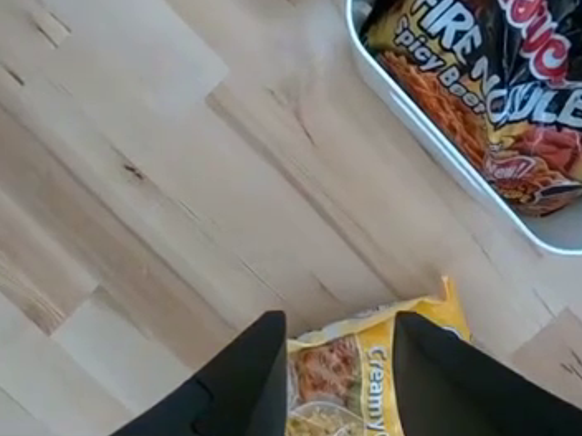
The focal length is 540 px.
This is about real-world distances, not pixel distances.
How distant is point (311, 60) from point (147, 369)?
0.190m

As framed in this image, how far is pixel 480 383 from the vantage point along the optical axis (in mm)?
72

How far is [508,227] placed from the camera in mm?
282

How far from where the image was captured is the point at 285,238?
28.6cm

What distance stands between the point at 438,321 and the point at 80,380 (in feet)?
0.660

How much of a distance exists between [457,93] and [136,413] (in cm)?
24.1

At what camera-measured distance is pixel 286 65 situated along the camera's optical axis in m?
0.274

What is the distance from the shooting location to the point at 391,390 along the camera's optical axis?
26.3cm

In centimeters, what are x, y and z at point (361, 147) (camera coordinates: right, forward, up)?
(3.6, 27.9, 3.6)

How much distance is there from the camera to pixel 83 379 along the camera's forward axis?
29.9 centimetres

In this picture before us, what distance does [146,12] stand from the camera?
0.893 feet

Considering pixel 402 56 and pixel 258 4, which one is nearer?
pixel 402 56

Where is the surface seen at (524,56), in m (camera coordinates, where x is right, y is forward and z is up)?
(0.078, 0.181, 0.054)

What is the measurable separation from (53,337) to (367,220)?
18.7 centimetres

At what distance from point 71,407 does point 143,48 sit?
0.203 m

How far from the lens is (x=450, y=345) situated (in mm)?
86

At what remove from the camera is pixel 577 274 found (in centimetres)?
28.4

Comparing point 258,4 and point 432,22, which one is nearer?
point 432,22

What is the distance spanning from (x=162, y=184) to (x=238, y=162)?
42 millimetres

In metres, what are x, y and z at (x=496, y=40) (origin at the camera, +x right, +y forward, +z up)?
(0.070, 0.185, 0.061)

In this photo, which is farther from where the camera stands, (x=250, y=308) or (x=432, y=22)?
(x=250, y=308)
